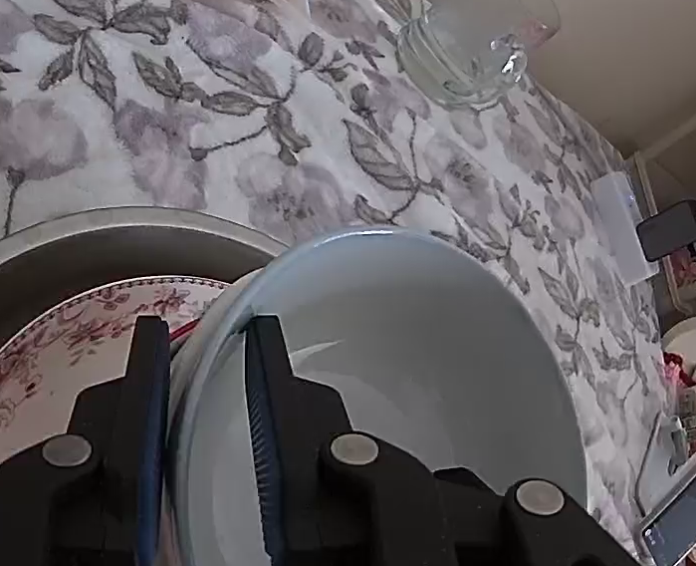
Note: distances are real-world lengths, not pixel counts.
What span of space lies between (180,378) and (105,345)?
0.119 metres

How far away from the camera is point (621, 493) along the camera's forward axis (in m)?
0.472

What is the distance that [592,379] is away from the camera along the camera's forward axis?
490 millimetres

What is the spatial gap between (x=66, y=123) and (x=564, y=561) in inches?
11.03

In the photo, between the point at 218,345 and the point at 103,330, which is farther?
the point at 103,330

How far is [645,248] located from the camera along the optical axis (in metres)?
0.583

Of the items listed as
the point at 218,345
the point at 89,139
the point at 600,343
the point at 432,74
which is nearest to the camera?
the point at 218,345

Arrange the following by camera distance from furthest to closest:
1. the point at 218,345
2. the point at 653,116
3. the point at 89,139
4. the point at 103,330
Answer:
the point at 653,116
the point at 89,139
the point at 103,330
the point at 218,345

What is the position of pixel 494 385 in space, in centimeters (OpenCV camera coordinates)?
(4.2, 2.9, 16.8)

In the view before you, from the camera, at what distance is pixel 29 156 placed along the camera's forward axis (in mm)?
249

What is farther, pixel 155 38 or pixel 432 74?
pixel 432 74

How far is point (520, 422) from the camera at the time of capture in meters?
0.166

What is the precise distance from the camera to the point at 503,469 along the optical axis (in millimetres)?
169

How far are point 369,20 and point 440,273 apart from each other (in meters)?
0.374

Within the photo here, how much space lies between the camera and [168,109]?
309mm

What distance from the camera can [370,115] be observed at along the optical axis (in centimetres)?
41.3

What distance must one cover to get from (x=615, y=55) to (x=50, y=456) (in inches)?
28.72

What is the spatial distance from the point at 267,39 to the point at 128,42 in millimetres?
93

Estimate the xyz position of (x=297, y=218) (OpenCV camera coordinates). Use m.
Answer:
(-0.028, -0.036, 0.340)

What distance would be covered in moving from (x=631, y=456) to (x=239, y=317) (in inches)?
19.80

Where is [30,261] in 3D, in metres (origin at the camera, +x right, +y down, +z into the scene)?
(-0.104, -0.005, 0.182)

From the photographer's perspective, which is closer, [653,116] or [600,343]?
[600,343]

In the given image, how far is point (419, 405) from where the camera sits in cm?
16.8
